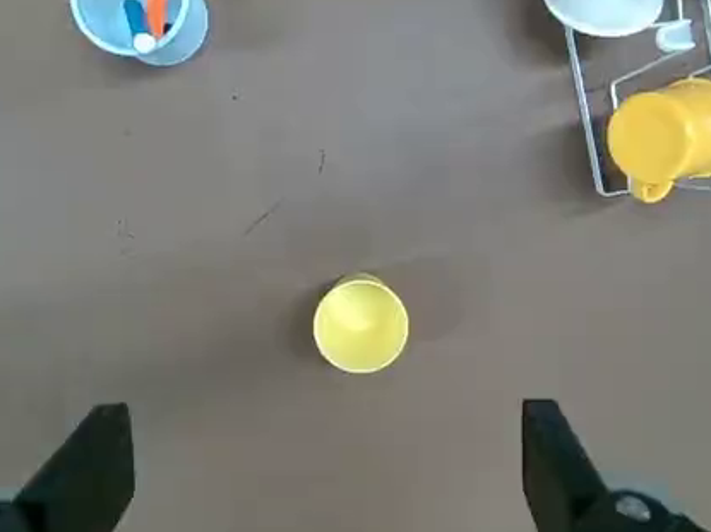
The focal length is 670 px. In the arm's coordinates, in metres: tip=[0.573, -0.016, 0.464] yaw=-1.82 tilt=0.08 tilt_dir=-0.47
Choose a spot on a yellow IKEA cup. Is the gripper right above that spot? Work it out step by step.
Yellow IKEA cup: at (681, 130)
Where the gripper would land: (352, 213)
Gap right in the image: about 0.224 m
Gap up in the image: about 0.070 m
Image right, in the arm's axes = (cos(yaw), sin(yaw)) = (cos(-1.82), sin(-1.82)) = (-0.247, -0.969)
Image up, in the arm's axes = (-sin(yaw), cos(yaw)) = (0.969, -0.247)
Move = gap right * image right + gap up * image up = 0.224 * (-0.247, -0.969) + 0.070 * (0.969, -0.247) = (0.013, -0.234) m
Goal = tip + move = (0.573, -0.016) + (0.013, -0.234) = (0.586, -0.250) m
Distance to move = sqrt(0.013^2 + (-0.234)^2) = 0.234 m
Lined up (within 0.02 m)? 0.234 >= 0.02, so no
